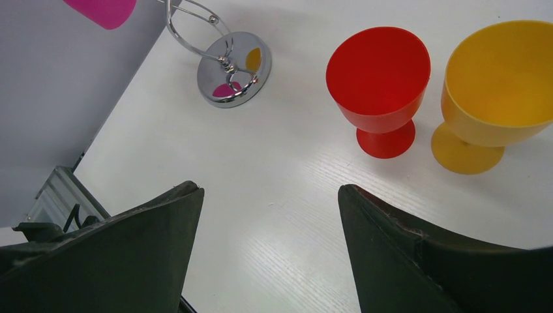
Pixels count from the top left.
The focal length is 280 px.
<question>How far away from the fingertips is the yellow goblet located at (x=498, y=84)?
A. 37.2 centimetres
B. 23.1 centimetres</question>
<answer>B.</answer>
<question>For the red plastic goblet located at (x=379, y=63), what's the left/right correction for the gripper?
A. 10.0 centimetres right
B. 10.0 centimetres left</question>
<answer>A.</answer>
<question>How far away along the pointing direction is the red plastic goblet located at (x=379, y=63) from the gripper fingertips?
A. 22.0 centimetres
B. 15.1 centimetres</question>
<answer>B.</answer>
